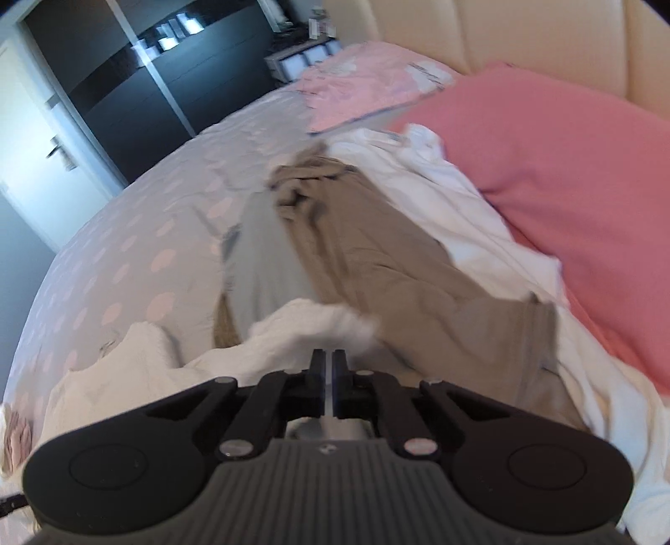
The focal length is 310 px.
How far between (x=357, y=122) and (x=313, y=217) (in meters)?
0.48

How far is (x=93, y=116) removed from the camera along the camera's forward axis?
1611 mm

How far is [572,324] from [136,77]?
8.412 feet

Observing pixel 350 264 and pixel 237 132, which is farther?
pixel 237 132

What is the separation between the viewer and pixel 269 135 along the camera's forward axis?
2.852ft

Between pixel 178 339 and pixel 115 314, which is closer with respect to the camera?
pixel 178 339

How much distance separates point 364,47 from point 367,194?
950 millimetres

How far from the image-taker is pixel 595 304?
21.9cm

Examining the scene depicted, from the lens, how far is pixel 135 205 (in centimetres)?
100.6

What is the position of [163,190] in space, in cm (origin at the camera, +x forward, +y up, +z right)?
(95.4, 31.9, -57.3)

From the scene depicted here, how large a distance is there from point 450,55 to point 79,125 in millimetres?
2462

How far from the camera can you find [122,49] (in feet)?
4.55

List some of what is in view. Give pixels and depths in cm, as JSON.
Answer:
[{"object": "pink pillow", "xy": [565, 168], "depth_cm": 25.4}]

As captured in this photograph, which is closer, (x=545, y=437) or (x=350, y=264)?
(x=545, y=437)

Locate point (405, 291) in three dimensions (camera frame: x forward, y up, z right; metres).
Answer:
(0.252, -0.007, 0.063)

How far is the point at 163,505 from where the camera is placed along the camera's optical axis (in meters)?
0.04

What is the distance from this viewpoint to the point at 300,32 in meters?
1.52

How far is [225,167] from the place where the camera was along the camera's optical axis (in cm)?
82.5
